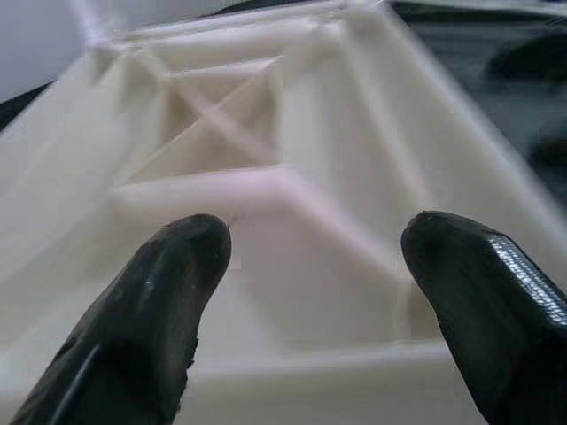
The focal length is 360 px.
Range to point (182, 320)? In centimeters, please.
6.9 centimeters.

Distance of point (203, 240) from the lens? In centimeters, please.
8.4 centimeters.

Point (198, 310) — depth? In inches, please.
3.2 inches.

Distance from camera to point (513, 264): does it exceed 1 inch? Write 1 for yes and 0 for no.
1

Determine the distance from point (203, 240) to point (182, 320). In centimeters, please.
2.1 centimeters.

